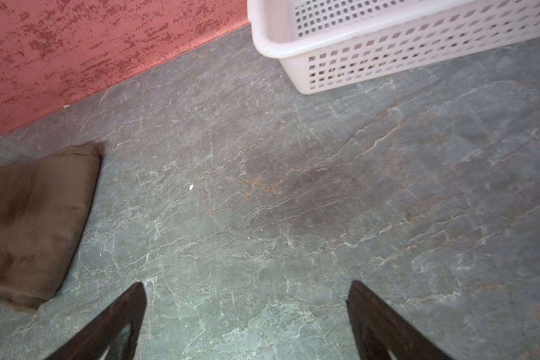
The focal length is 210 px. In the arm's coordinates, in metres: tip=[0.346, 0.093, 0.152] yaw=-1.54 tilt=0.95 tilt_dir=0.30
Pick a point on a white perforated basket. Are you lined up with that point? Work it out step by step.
White perforated basket: at (337, 42)
Spot straight below the gripper: (289, 286)
Gap right in the picture ≈ 0.075 m
Gap up in the picture ≈ 0.177 m
Picture right, in the arm's axes = (cos(yaw), sin(yaw)) = (cos(-1.54), sin(-1.54)) = (0.031, -1.000)
Picture up, in the arm's axes = (-sin(yaw), cos(yaw)) = (1.000, 0.031)
Move = gap right * picture right + gap up * picture up = 0.075 * (0.031, -1.000) + 0.177 * (1.000, 0.031) = (0.179, -0.070) m
Target = tip + move = (0.346, 0.093) + (0.179, -0.070) = (0.525, 0.023) m
Length of the move = sqrt(0.179^2 + (-0.070)^2) = 0.192 m
Lined up (within 0.02 m)? 0.192 >= 0.02, so no
